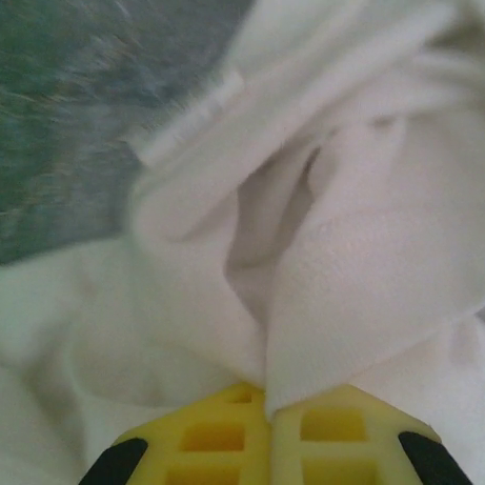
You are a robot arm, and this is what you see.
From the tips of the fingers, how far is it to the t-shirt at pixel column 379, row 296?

3.3 centimeters

